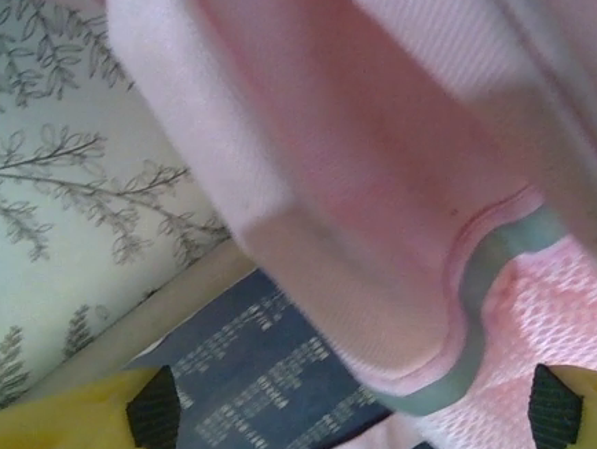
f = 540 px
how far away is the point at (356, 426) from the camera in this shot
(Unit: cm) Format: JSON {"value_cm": 20.2}
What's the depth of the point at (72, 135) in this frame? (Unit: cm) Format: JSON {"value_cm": 14.9}
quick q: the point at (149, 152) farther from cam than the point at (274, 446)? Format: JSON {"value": false}
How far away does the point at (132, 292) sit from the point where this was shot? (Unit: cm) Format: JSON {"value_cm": 17.0}
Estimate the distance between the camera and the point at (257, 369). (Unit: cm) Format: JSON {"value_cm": 17.6}
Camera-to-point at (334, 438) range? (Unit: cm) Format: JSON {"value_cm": 20.0}
